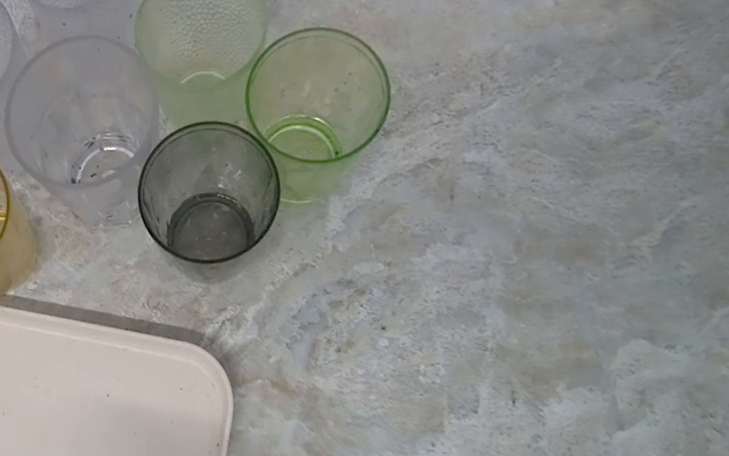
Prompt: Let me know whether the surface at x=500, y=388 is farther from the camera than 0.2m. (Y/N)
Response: Y

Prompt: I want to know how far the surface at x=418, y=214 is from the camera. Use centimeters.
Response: About 40.0cm from the camera.

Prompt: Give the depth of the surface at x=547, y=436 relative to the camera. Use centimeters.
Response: It's 37.4cm away.

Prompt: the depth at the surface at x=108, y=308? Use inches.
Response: About 13.2in.

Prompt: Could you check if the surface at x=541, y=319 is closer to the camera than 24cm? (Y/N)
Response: N

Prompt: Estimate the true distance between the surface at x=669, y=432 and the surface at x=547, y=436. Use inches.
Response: I get 2.5in.

